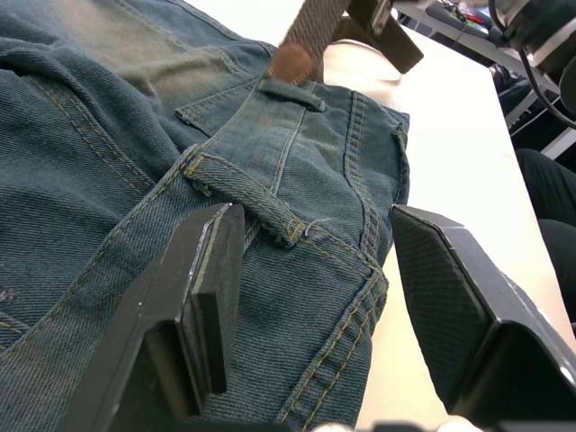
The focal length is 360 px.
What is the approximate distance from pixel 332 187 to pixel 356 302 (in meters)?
0.074

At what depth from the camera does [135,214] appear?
128 millimetres

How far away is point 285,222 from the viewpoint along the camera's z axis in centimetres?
14.1

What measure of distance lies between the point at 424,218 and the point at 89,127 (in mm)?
147

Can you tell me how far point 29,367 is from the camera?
0.097m

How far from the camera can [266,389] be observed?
0.105m

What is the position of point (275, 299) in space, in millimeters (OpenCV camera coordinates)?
(-4, 30, 125)

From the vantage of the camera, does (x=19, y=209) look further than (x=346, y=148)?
No

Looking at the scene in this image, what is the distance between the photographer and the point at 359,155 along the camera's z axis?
0.785 feet

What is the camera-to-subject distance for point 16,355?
0.323ft

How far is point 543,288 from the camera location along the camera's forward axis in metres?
0.249

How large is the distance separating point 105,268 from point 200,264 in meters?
0.070

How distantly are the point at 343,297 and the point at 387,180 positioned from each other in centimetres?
12.0

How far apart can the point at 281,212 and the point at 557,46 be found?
0.323 meters

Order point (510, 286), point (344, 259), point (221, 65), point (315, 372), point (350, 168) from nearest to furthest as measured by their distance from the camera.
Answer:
point (510, 286), point (315, 372), point (344, 259), point (350, 168), point (221, 65)

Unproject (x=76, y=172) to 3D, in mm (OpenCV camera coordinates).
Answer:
(-89, -18, 148)

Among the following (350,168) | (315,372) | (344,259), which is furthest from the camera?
(350,168)

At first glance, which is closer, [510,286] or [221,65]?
[510,286]

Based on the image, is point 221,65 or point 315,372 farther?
point 221,65

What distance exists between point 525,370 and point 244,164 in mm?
145

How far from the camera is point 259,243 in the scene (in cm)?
13.8

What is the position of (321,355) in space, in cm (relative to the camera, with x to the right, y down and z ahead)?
(1.1, 4.6, 11.5)

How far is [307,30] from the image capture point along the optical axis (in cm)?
27.6
